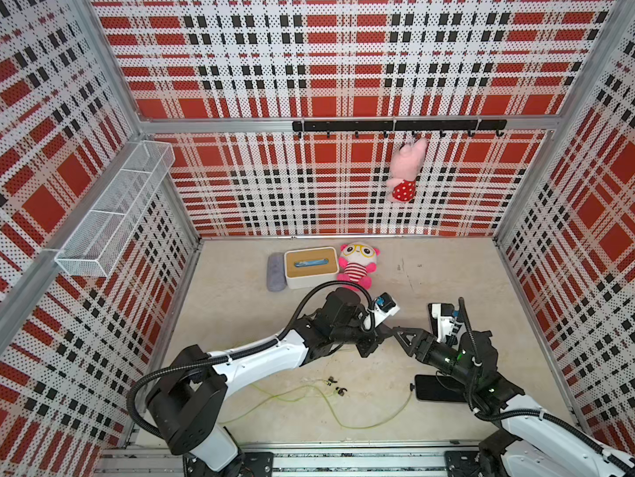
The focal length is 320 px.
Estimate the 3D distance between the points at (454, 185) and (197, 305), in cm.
96.0
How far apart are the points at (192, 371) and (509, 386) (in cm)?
57.0
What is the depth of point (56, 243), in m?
0.63
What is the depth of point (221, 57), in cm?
79.5
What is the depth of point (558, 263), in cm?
96.4
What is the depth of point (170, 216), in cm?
111.5
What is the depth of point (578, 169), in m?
0.88
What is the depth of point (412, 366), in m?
0.91
